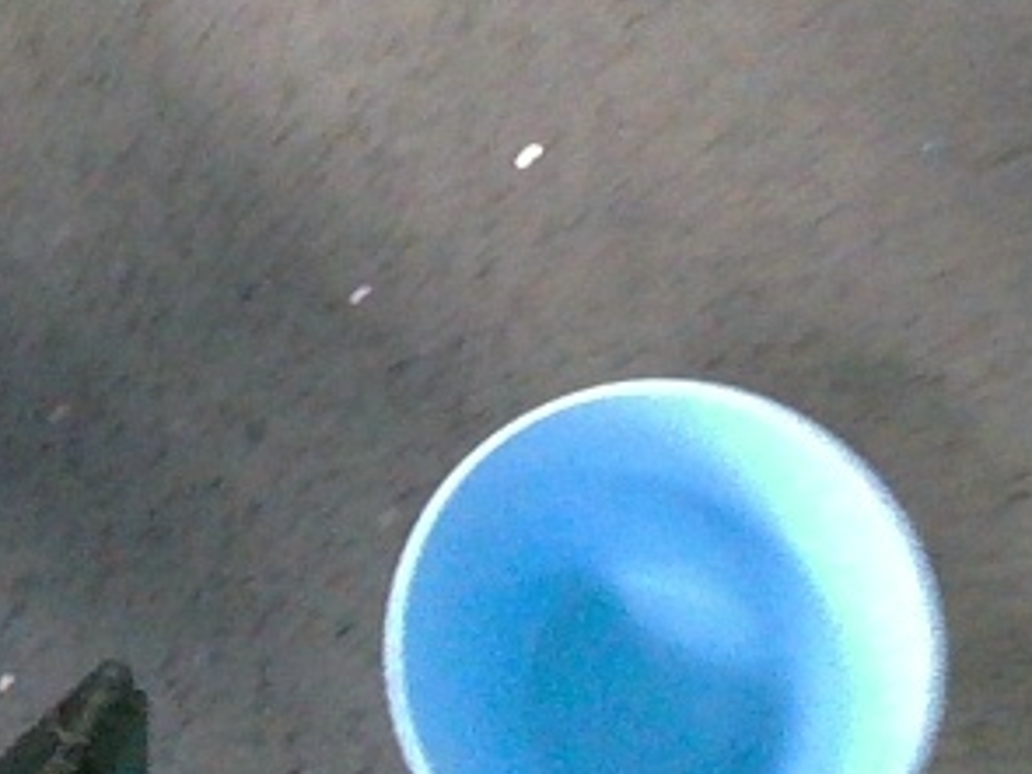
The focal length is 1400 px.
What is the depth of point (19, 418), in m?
0.297
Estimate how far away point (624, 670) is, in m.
0.277
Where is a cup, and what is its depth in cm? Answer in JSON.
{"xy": [669, 628], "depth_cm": 27.9}
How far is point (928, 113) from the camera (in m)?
0.322
